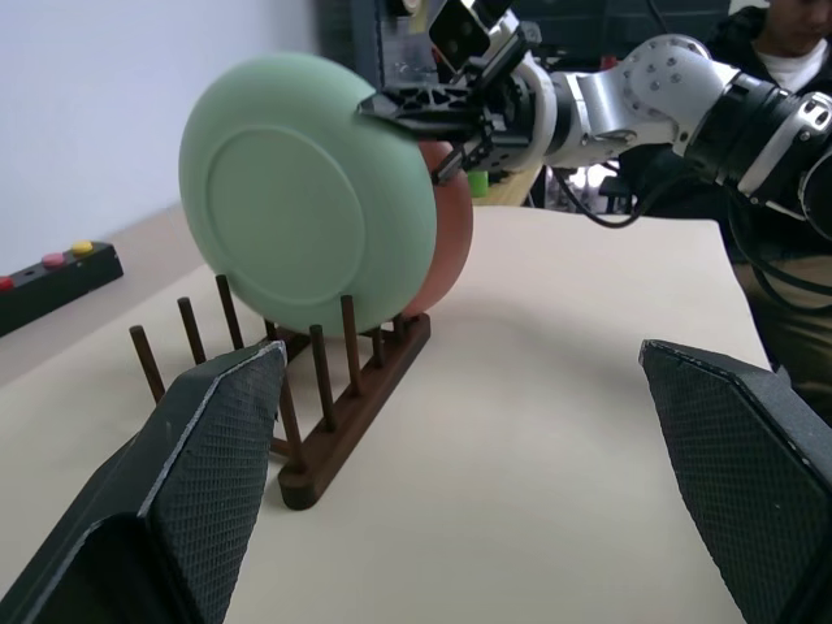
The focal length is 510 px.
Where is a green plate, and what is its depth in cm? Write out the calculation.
Pixel: (307, 195)
Opposite edges: (215, 81), (397, 312)
Span in pixels = √((397 − 215)² + (312 − 81)²) = 294 px
True span ≈ 17.2 cm
Depth = focal length × true span / span in pixels = 510 × 17.2 / 294 = 29.8 cm
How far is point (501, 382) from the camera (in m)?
0.36
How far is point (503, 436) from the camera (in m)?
0.32
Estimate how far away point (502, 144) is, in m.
0.32
